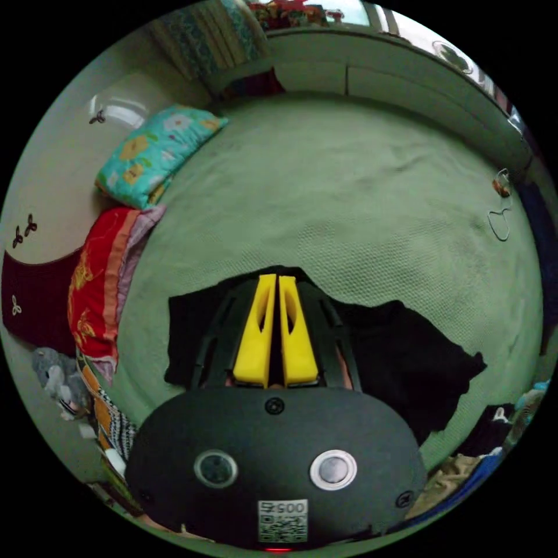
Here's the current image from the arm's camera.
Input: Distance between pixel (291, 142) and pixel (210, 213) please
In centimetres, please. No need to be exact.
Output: about 36cm
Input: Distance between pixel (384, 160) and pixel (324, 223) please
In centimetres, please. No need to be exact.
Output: about 32cm
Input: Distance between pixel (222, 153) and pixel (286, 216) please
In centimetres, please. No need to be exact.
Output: about 44cm
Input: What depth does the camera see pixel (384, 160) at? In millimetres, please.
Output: about 337mm
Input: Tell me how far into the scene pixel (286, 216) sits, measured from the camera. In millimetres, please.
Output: about 336mm
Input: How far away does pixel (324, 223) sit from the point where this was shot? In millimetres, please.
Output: about 312mm
